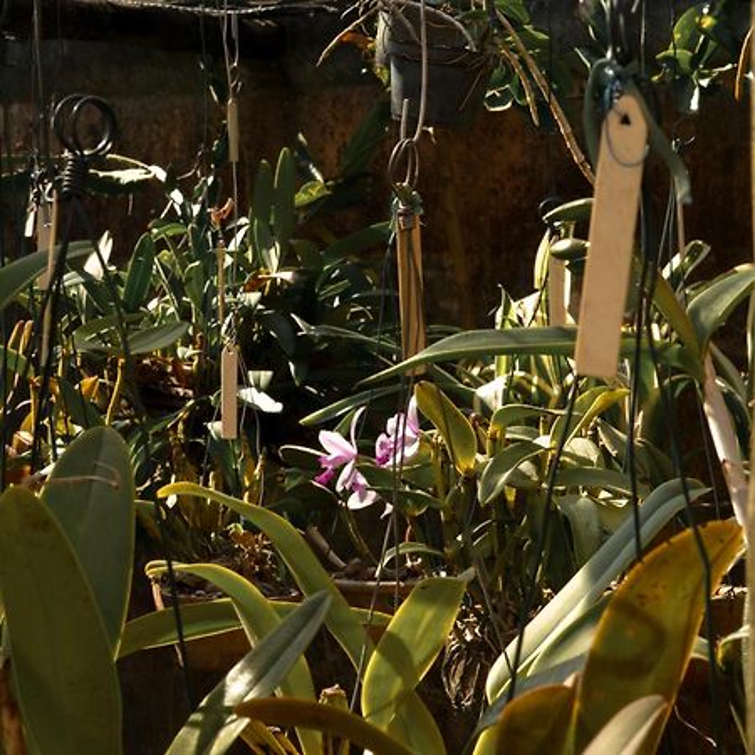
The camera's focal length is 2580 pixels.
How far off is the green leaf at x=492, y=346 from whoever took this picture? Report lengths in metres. 1.40
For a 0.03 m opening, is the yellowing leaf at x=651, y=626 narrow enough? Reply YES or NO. NO
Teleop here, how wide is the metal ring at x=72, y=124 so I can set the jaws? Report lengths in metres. 0.04
